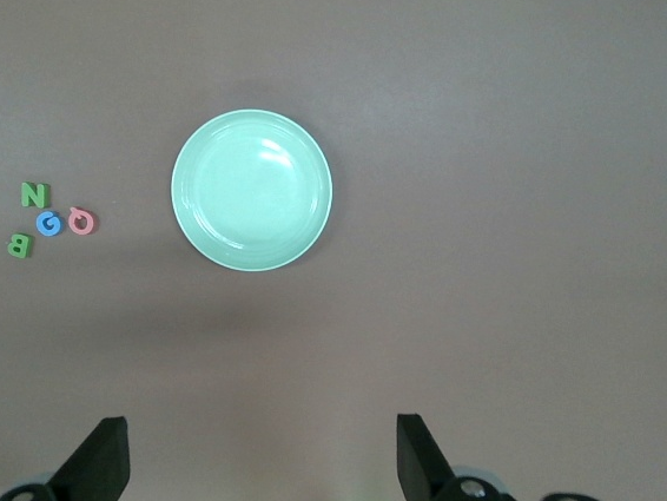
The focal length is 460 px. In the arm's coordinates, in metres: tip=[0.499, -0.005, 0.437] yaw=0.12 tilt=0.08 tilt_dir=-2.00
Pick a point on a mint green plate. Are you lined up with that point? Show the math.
Mint green plate: pixel (251, 179)
Where the gripper would land: (294, 243)
Gap right in the image ≈ -0.054 m
Gap up in the image ≈ 0.081 m
Image right, in the arm's axes = (cos(yaw), sin(yaw)) = (cos(0.12), sin(0.12)) = (0.993, 0.120)
Image up, in the arm's axes = (-sin(yaw), cos(yaw)) = (-0.120, 0.993)
Move = gap right · image right + gap up · image up = -0.054 · (0.993, 0.120) + 0.081 · (-0.120, 0.993) = (-0.063, 0.074) m
Goal = tip + move = (0.499, -0.005) + (-0.063, 0.074) = (0.436, 0.069) m
Distance to move = √((-0.063)² + 0.074²) = 0.097 m
Lined up (within 0.02 m)? 0.097 ≥ 0.02, so no
